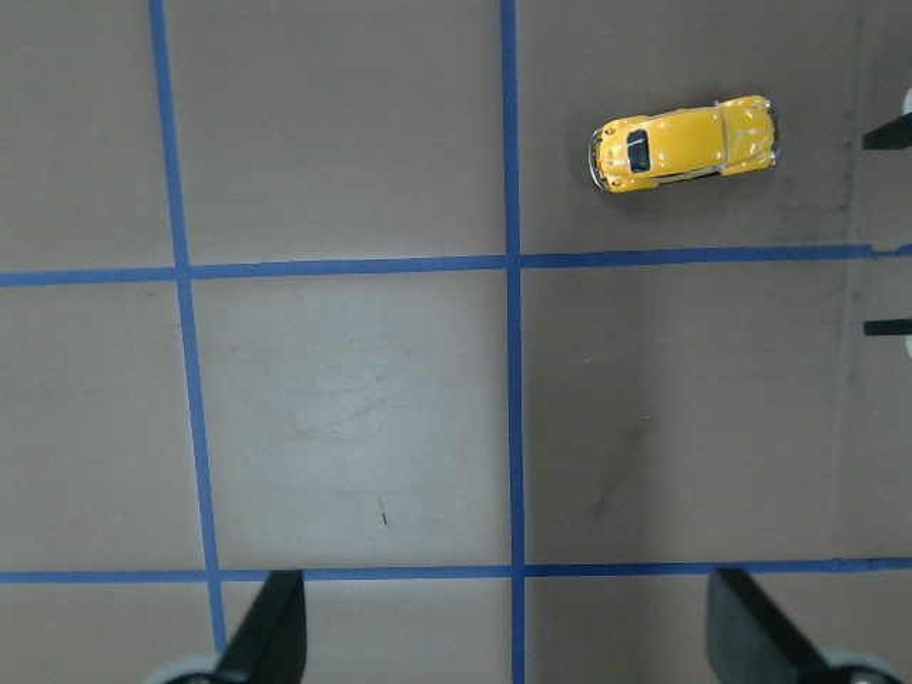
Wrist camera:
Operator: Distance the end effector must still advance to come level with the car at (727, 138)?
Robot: Something like 26.8 cm.
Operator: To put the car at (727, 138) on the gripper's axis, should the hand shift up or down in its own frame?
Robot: Shift up.
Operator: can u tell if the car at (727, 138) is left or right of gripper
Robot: Looks like right.
